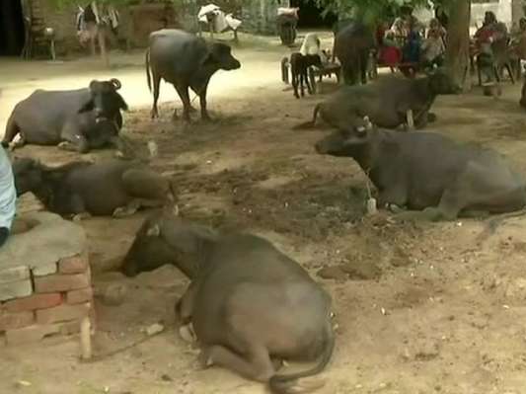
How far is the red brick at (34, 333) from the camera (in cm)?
546.9
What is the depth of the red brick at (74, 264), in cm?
540.6
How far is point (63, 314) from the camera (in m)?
5.49
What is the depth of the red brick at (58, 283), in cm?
541.0
